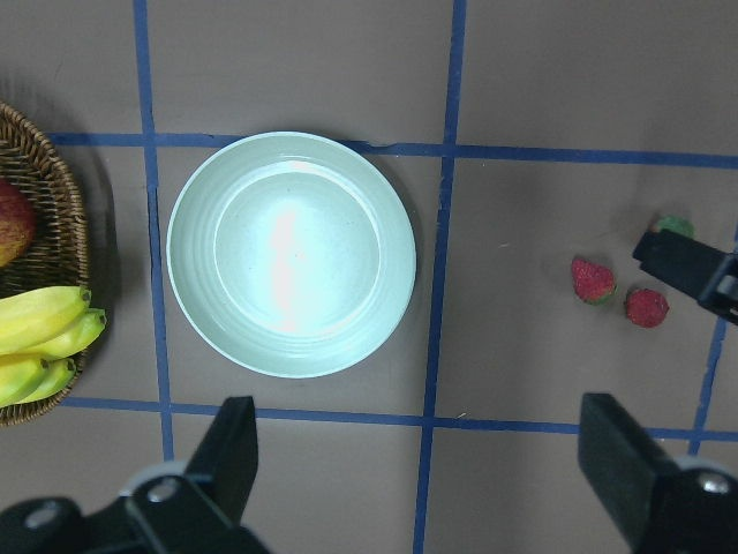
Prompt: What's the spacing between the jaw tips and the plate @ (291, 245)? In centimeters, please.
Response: It measures 29.5 centimeters.

